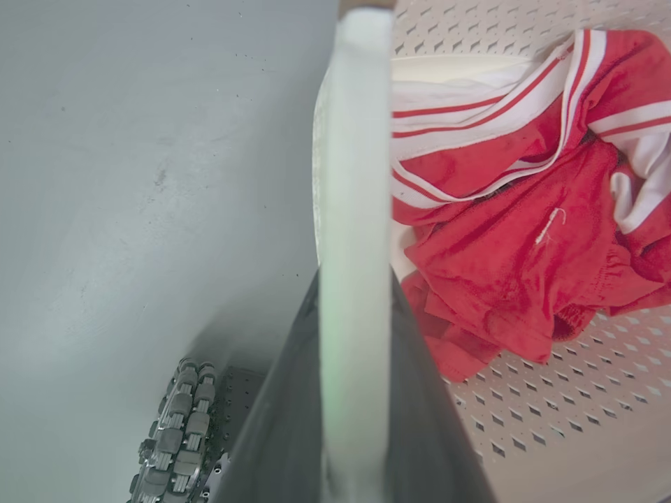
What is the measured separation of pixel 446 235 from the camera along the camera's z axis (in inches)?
9.14

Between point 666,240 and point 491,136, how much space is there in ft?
0.429

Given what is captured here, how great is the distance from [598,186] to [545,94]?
7.2 centimetres

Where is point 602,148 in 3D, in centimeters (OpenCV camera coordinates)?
(17.8, -6.9, 21.0)

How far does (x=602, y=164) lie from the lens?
0.210m

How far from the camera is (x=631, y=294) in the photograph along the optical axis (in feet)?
0.696

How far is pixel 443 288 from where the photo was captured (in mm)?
229

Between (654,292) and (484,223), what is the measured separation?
0.440 ft

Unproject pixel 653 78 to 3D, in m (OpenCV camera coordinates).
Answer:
(0.191, -0.104, 0.180)

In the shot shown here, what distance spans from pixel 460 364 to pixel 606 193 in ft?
0.492

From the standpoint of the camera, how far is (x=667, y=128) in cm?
17.7

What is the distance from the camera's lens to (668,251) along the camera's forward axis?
0.644 feet

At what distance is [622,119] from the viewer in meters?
0.194

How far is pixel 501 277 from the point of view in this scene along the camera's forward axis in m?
0.226

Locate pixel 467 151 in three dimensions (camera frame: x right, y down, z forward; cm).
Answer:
(9.0, -6.8, 22.5)

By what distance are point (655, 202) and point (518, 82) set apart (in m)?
0.119

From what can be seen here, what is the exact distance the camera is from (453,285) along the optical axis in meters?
0.230

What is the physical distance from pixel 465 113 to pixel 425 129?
0.032 meters
